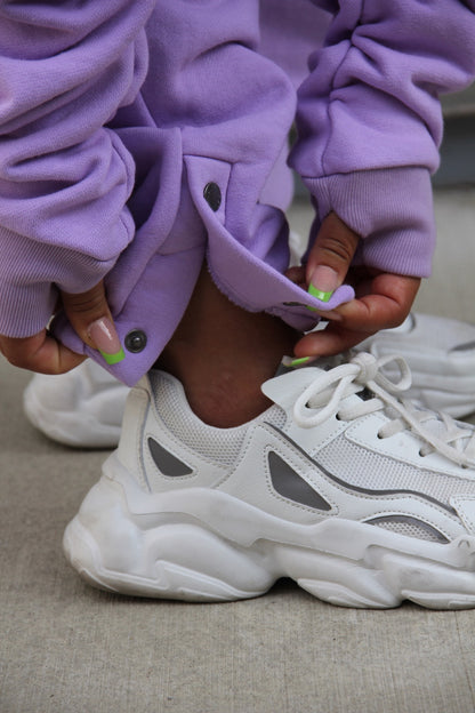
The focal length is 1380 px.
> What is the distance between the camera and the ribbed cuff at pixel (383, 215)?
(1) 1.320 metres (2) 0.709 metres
2
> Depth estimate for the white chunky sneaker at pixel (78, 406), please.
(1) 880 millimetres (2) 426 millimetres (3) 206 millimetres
1
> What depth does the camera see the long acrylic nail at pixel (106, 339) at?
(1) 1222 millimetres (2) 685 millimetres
2
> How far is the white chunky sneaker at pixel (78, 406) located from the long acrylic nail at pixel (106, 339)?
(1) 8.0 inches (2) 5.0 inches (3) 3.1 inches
1
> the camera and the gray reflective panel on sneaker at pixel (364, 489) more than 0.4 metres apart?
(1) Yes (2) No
1
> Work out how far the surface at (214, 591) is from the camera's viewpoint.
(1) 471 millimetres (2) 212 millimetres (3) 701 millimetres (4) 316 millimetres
3
